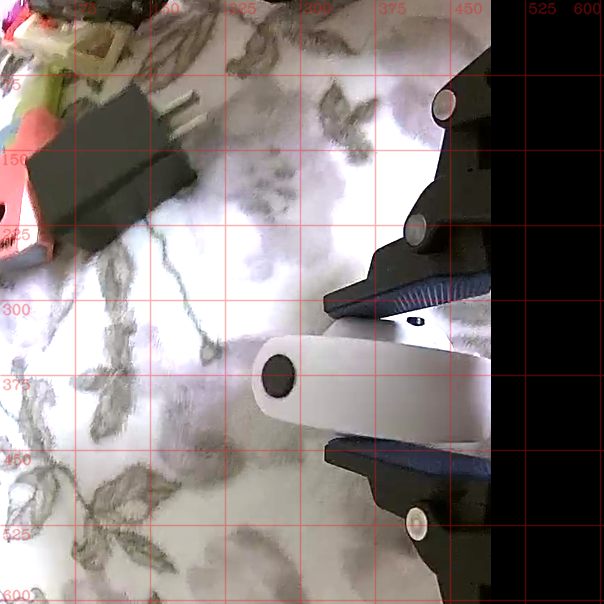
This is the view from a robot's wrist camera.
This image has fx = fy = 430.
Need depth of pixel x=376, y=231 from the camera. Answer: Its depth is about 13.1 cm.
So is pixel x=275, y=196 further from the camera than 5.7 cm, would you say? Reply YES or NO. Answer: YES.
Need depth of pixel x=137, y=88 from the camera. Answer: Somewhere near 13.6 cm.
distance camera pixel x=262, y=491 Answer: Approximately 13.1 cm.
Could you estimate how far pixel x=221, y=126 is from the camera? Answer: The camera is 15.1 cm from pixel x=221, y=126.
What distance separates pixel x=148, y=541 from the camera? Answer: 14.2 cm or so.
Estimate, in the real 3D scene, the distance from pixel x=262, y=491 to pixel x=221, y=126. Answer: My estimate is 13.1 cm.
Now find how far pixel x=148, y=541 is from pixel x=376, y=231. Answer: Around 13.9 cm, point to point.
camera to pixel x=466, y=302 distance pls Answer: It's roughly 12.0 cm from the lens.
